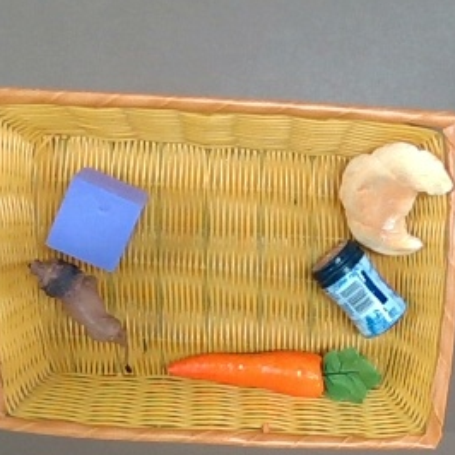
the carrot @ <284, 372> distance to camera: 593 mm.
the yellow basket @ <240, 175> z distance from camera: 584 mm.
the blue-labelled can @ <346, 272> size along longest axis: 82 mm.
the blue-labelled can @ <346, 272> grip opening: 41 mm.
